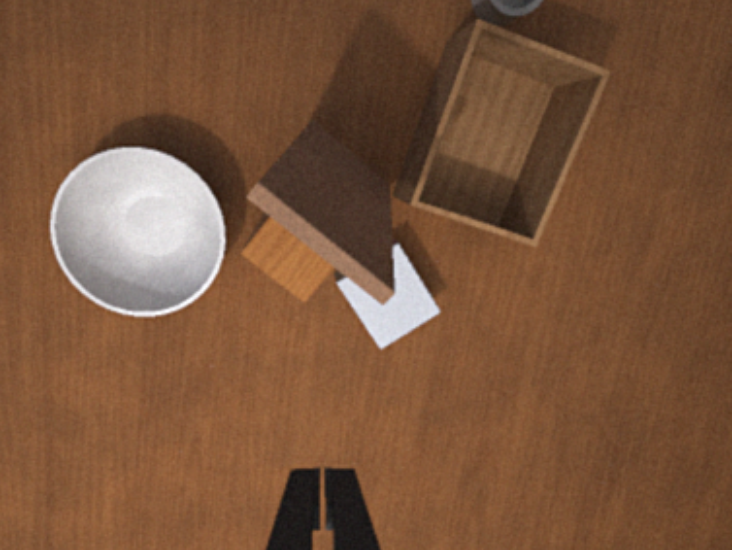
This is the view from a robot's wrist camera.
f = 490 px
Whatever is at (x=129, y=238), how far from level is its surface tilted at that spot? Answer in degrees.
4°
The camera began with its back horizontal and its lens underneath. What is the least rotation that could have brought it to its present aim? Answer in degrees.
16°
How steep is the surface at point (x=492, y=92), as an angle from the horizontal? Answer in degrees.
0°
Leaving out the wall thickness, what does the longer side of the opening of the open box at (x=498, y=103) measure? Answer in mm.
122 millimeters
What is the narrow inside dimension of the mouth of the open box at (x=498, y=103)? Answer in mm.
94 millimeters
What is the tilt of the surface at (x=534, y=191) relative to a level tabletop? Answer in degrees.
90°
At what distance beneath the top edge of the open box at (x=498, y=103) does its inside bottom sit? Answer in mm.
66 millimeters
